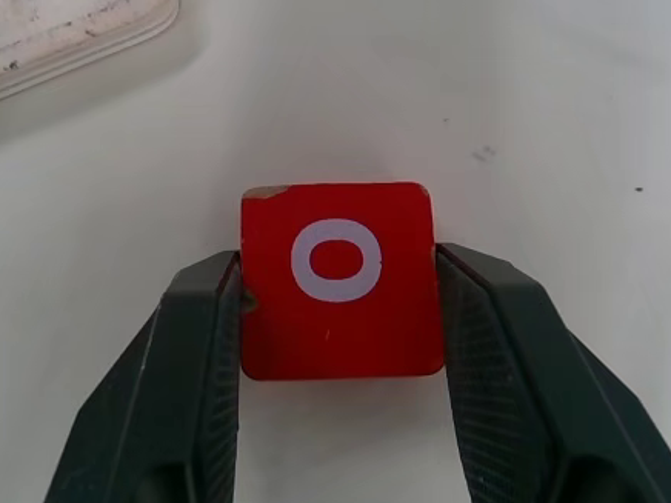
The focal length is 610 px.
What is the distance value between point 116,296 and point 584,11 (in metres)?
0.106

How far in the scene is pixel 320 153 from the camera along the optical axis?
112mm

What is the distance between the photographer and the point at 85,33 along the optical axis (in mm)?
103

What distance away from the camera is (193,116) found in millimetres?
110

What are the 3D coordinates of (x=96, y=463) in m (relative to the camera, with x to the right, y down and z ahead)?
(-0.024, 0.021, 0.060)

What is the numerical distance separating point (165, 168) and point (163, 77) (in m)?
0.018

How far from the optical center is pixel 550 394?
0.064 m

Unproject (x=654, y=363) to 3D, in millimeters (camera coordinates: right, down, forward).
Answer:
(56, 20, 109)

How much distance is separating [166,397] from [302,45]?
0.076 metres

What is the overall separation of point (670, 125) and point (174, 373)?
0.104 metres

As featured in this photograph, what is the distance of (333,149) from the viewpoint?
0.112 m

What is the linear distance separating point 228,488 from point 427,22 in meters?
0.091

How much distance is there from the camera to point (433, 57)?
117 millimetres

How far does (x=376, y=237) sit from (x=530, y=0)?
6.3 centimetres

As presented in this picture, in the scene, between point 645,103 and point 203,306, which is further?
point 645,103

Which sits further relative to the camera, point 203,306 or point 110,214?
point 110,214

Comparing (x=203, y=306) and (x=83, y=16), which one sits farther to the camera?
(x=83, y=16)

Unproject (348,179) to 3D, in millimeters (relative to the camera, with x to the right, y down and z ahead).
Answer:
(2, -13, 112)

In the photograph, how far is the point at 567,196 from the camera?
0.371 ft

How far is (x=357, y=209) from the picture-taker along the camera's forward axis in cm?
9.8

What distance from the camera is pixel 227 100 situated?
11.2 centimetres
